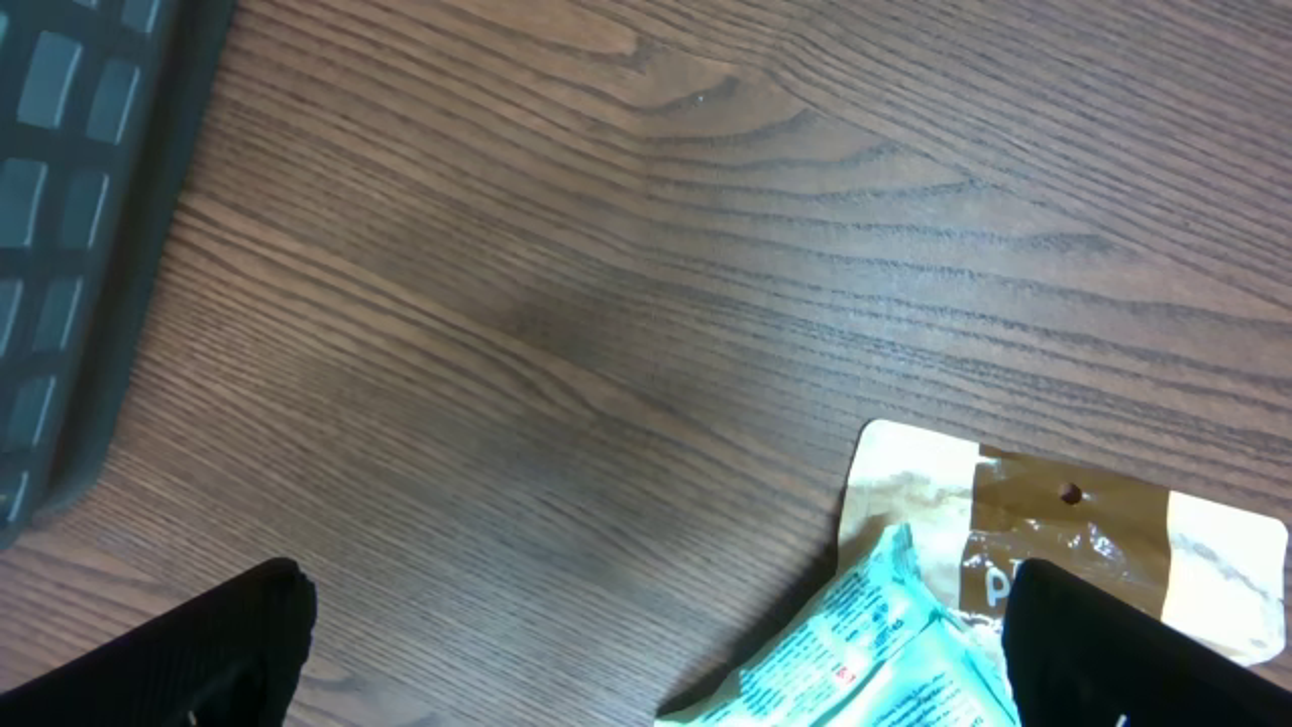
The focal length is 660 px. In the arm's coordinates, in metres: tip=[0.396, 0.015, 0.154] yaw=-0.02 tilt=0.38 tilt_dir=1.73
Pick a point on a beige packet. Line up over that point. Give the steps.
Beige packet: at (1177, 552)
Going straight down, the gripper lands at: (673, 418)
Error right in the image ~ 0.187 m
Error up in the image ~ -0.044 m
Image right, in the arm's axes = (cos(yaw), sin(yaw)) = (cos(-0.02), sin(-0.02)) = (1.000, -0.020)
Image up, in the arm's axes = (-sin(yaw), cos(yaw)) = (0.020, 1.000)
Move = error right * image right + error up * image up = 0.187 * (1.000, -0.020) + (-0.044) * (0.020, 1.000) = (0.186, -0.048) m
Goal = tip + move = (0.396, 0.015) + (0.186, -0.048) = (0.582, -0.033) m
Distance to move = sqrt(0.186**2 + (-0.048)**2) = 0.192 m
Lined up before moving (within 0.02 m)? 0.192 >= 0.02, so no
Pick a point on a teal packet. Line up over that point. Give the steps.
Teal packet: at (873, 663)
Going straight down, the gripper lands at: (673, 418)
Error right in the image ~ 0.071 m
Error up in the image ~ -0.078 m
Image right, in the arm's axes = (cos(yaw), sin(yaw)) = (cos(-0.02), sin(-0.02)) = (1.000, -0.020)
Image up, in the arm's axes = (-sin(yaw), cos(yaw)) = (0.020, 1.000)
Move = error right * image right + error up * image up = 0.071 * (1.000, -0.020) + (-0.078) * (0.020, 1.000) = (0.069, -0.079) m
Goal = tip + move = (0.396, 0.015) + (0.069, -0.079) = (0.465, -0.064) m
Distance to move = sqrt(0.069**2 + (-0.079)**2) = 0.105 m
Lined up before moving (within 0.02 m)? 0.105 >= 0.02, so no
